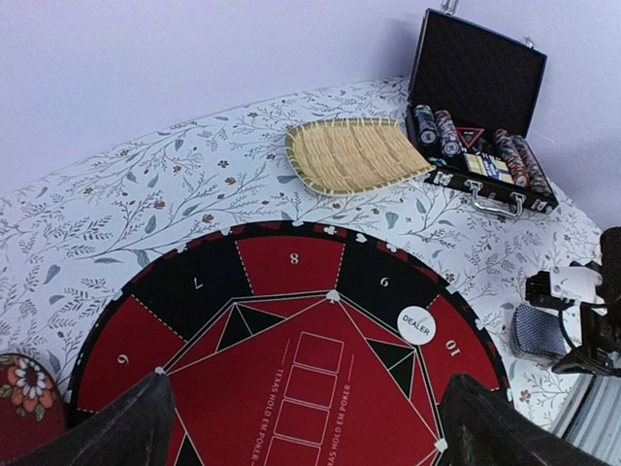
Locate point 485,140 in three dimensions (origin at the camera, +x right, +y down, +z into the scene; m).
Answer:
(0.370, -0.184, 0.605)

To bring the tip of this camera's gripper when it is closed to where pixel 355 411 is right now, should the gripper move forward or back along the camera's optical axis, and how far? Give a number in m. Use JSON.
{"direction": "forward", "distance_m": 0.190}

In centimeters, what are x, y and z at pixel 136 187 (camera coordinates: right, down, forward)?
(-24.6, -5.8, 42.9)

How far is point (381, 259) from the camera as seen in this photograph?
40.1 cm

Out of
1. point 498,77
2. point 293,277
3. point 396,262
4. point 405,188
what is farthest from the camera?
point 498,77

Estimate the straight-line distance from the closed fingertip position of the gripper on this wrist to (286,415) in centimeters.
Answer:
21.9

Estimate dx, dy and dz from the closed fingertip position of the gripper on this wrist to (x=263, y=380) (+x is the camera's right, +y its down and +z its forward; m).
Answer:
(-0.043, 0.093, 0.200)

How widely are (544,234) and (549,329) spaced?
0.725ft

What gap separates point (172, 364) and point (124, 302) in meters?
0.091

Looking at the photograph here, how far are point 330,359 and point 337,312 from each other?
0.181 ft

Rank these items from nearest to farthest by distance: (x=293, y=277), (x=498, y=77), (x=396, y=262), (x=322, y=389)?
1. (x=322, y=389)
2. (x=293, y=277)
3. (x=396, y=262)
4. (x=498, y=77)

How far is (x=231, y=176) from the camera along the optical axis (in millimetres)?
464

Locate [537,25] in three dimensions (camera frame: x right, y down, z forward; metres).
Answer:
(0.502, -0.445, 0.509)

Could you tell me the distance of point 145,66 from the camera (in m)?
0.422

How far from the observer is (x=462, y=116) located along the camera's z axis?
2.008ft

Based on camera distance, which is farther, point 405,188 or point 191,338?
point 405,188

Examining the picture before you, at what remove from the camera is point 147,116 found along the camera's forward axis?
1.593 feet

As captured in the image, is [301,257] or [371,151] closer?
[301,257]

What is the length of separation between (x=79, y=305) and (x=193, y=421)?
0.187 m

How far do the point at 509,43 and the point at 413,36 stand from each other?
0.254 metres

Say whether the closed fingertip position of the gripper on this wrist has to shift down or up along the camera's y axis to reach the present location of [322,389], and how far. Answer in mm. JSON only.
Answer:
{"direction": "down", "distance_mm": 104}

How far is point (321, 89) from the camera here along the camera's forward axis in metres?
0.663

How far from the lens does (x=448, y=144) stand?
0.538 meters

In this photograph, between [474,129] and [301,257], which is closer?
[301,257]

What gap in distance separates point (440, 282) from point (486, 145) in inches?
14.65

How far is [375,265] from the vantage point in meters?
0.395

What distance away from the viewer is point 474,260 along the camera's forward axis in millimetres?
423
